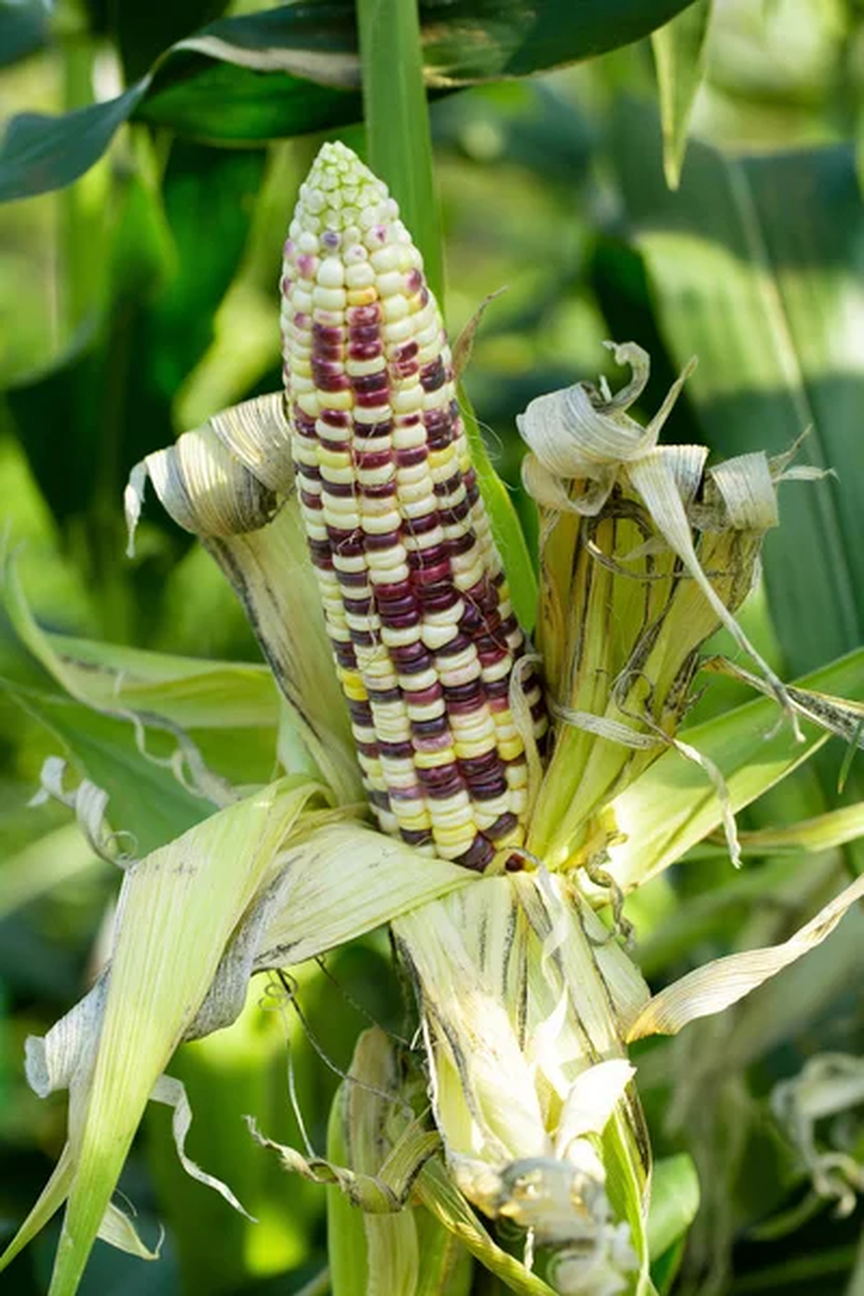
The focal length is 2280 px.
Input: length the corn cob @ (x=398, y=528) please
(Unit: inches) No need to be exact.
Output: close to 6 in
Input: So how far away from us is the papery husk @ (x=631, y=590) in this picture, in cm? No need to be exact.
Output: It's roughly 51 cm from the lens.
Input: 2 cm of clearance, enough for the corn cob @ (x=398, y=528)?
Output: No.
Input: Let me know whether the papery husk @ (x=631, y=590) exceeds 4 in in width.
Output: No.
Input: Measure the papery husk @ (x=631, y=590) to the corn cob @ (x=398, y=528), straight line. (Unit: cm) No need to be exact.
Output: ~6 cm
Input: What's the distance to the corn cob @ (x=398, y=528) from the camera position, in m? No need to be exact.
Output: Roughly 0.49 m.
